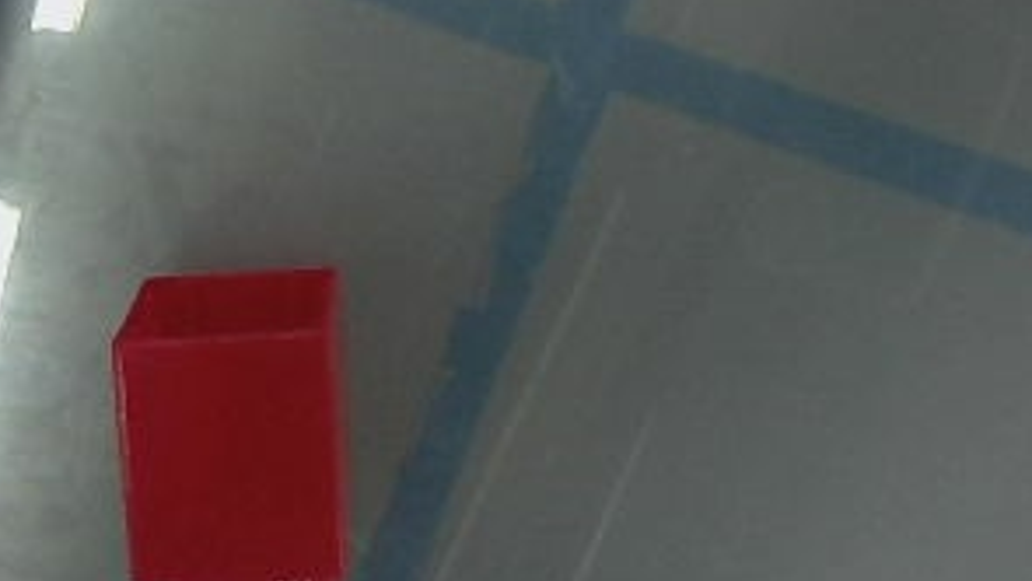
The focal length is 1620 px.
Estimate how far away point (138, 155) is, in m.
0.255
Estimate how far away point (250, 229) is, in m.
0.256
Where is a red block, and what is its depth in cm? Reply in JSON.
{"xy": [225, 355], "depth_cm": 22.1}
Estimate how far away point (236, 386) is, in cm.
22.1
